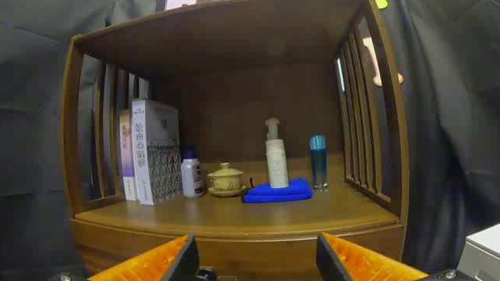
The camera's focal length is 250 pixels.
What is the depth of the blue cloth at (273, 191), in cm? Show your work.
Real span ~ 13.0 cm
Edge pixels: (245, 194), (309, 188)
Apparent span = sqrt((309 - 245)**2 + (194 - 188)**2) = 64 px
Depth = focal length * real span / apparent span = 250 * 13.0 / 64 = 50.8 cm
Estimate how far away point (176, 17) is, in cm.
36.6
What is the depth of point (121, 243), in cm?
32.7
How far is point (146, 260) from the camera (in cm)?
11.0
